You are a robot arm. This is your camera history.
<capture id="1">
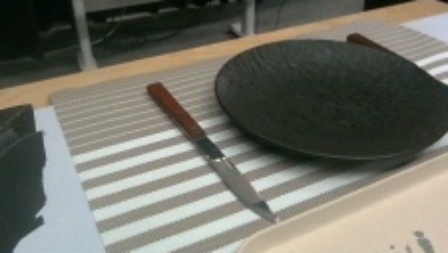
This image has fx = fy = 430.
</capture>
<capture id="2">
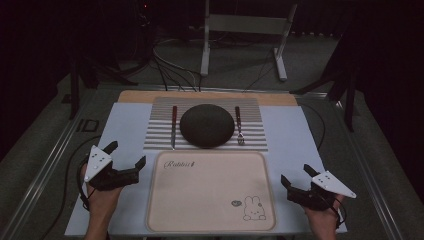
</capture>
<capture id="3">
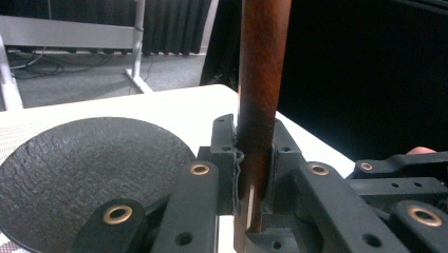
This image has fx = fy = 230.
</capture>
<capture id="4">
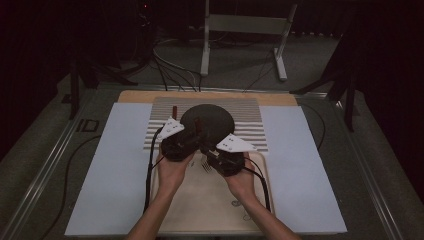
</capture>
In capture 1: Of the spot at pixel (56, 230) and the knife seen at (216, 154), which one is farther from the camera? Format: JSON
{"value": "knife seen at (216, 154)"}
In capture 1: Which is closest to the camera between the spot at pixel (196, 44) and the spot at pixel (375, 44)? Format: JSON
{"value": "spot at pixel (375, 44)"}
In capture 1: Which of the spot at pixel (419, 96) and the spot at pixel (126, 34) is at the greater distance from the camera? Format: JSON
{"value": "spot at pixel (126, 34)"}
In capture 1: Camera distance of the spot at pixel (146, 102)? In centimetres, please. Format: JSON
{"value_cm": 41.6}
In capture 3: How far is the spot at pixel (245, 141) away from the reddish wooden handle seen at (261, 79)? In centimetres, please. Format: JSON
{"value_cm": 2.2}
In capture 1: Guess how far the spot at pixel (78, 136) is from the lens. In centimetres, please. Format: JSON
{"value_cm": 37.2}
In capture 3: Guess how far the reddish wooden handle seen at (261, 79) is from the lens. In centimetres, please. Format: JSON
{"value_cm": 7.1}
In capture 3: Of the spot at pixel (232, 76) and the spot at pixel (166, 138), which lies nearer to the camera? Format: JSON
{"value": "spot at pixel (166, 138)"}
